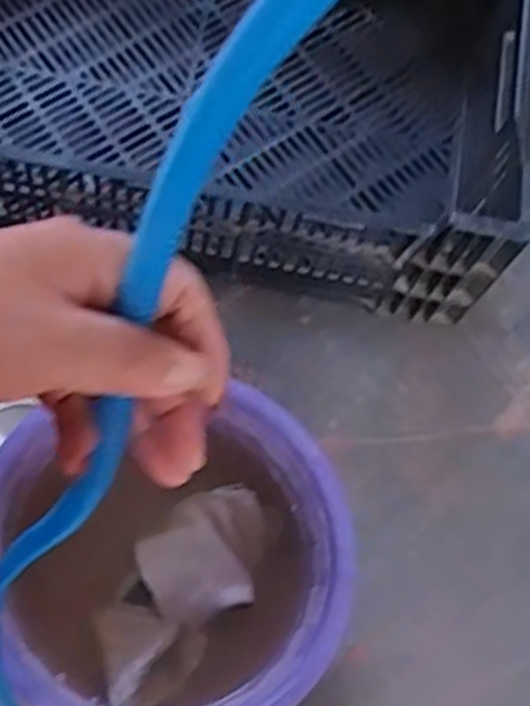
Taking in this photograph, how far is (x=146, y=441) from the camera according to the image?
30.8cm

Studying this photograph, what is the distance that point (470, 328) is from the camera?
0.893 metres

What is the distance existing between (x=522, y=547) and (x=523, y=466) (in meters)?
0.075

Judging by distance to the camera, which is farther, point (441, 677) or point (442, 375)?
point (442, 375)

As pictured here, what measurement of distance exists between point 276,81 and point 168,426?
724mm

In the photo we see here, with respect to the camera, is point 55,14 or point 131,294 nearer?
point 131,294

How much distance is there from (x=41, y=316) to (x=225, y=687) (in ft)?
1.719

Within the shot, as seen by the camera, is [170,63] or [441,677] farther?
[170,63]

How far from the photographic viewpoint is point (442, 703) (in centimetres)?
76.4

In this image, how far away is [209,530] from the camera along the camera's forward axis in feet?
2.367

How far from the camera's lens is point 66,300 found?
0.262 meters

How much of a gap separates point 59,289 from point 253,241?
52.7 centimetres

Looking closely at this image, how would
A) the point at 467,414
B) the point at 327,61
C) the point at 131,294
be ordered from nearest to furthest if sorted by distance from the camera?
1. the point at 131,294
2. the point at 467,414
3. the point at 327,61

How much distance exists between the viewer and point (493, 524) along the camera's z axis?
82.8 cm

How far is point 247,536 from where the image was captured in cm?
73.7

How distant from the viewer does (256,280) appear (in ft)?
2.887

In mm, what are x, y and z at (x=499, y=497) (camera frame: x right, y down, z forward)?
(211, 134, 838)

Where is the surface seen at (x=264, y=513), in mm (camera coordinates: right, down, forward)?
(-2, 135, 743)

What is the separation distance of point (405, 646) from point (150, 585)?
23.2 cm

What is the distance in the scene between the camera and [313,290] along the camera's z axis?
2.885 feet

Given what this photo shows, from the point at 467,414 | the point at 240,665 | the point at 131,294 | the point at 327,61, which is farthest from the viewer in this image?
the point at 327,61

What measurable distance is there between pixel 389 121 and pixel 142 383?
74.3cm

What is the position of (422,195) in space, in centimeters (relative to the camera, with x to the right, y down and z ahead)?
(15.7, -15.9, 94.7)
